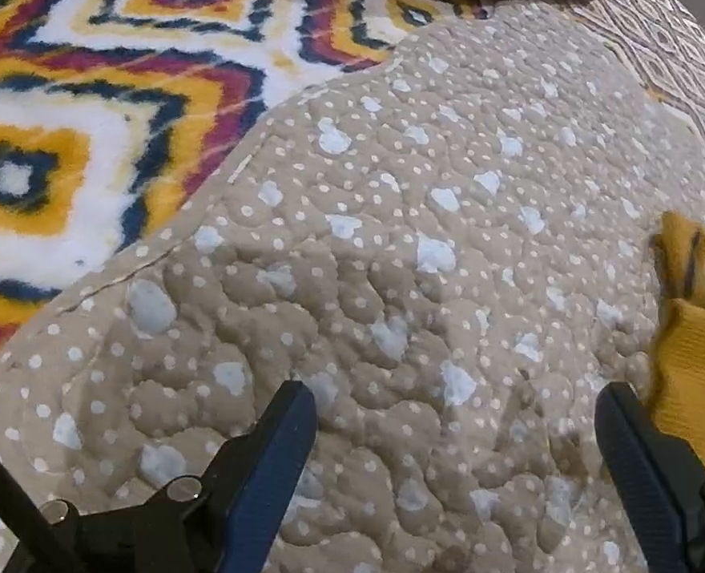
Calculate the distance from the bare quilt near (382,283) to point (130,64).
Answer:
roughly 0.127m
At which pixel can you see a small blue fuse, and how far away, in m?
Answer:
not in view
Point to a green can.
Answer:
green can not found
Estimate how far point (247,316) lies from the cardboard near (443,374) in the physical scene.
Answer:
not visible
